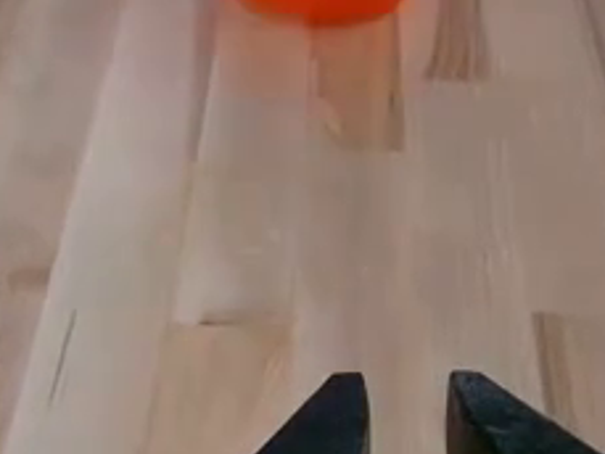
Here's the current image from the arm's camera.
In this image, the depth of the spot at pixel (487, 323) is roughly 30.9 cm.
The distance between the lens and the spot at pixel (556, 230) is 33.9 cm.
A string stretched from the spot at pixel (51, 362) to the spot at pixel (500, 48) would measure 25.4 cm.
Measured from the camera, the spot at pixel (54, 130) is 36.4 cm away.
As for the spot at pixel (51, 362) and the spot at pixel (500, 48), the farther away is the spot at pixel (500, 48).
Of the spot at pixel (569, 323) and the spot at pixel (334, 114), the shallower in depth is the spot at pixel (569, 323).
